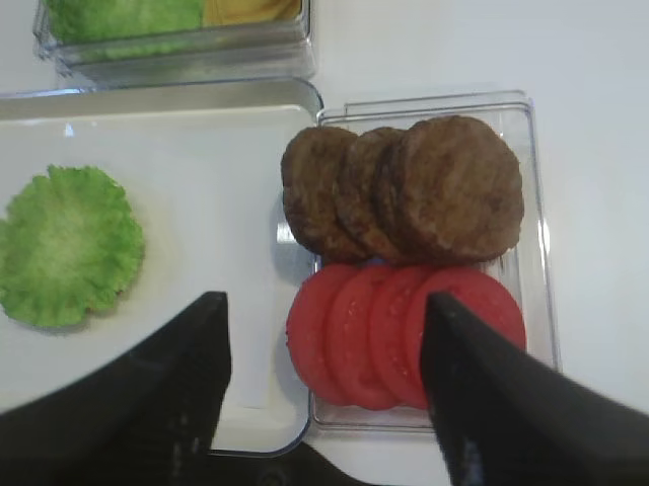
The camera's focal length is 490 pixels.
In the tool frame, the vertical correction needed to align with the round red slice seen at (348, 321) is 0.085 m down.
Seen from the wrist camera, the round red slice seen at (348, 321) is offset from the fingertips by 0.013 m to the right.
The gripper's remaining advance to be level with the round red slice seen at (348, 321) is 0.137 m.
